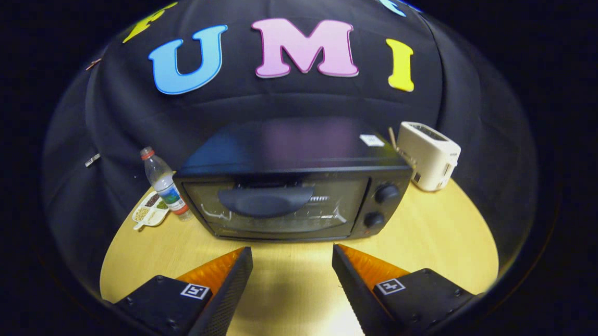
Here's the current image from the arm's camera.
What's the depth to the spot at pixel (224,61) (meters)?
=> Approx. 0.423m
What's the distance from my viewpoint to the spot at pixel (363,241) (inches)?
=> Approx. 10.5in
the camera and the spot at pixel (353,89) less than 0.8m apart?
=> Yes
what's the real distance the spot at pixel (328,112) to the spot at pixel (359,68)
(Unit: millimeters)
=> Approx. 254mm
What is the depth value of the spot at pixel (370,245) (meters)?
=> Approx. 0.256m
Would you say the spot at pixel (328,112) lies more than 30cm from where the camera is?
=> Yes
